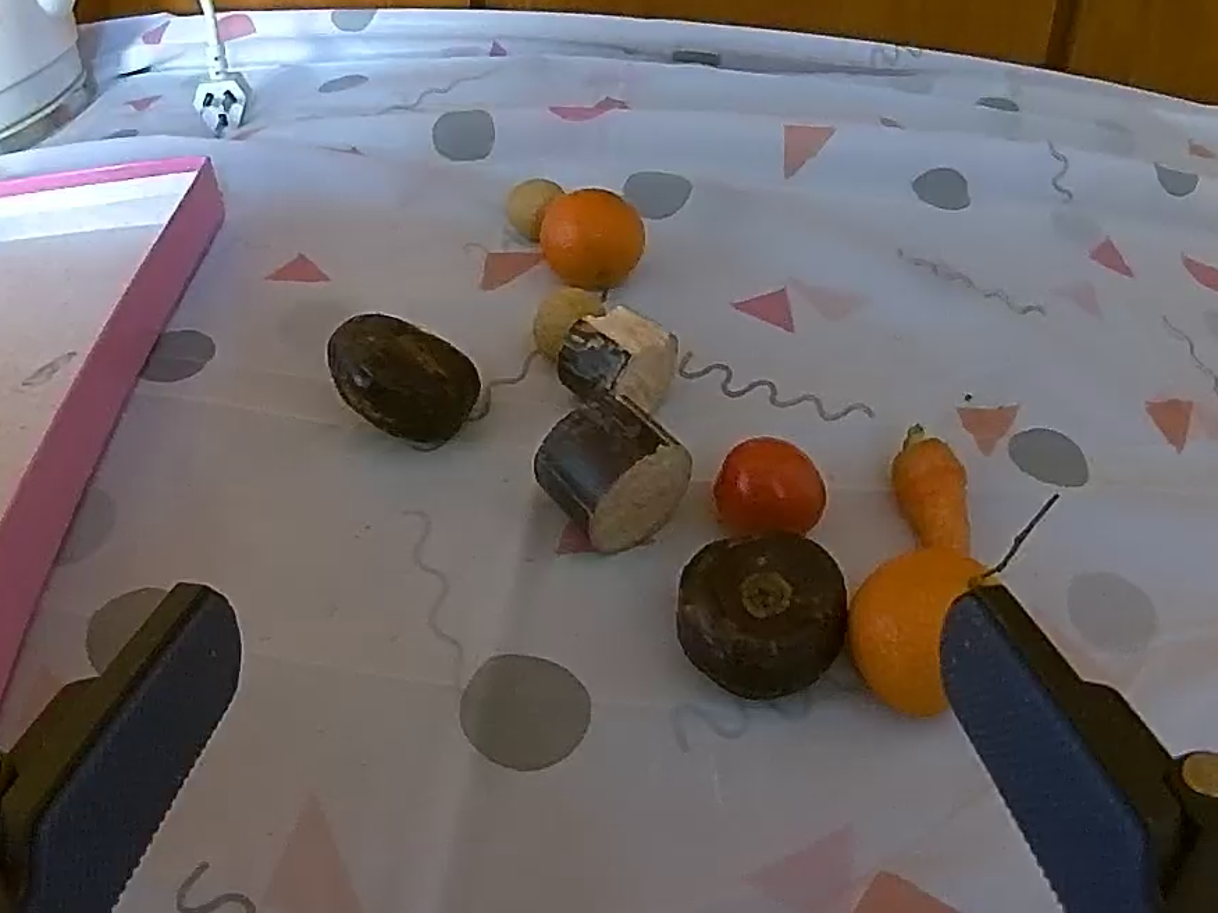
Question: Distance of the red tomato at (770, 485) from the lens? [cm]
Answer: Roughly 22.1 centimeters from the viewpoint.

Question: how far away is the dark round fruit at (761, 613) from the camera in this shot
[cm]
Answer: Its depth is about 18.7 centimeters.

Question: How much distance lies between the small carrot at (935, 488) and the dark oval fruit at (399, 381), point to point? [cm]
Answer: Around 15.7 centimeters, point to point.

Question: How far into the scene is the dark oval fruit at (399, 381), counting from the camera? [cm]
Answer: Approximately 24.3 centimeters.

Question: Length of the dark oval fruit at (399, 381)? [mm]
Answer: It's about 50 millimeters long.

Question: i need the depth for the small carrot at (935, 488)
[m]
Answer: Its depth is about 0.227 meters.

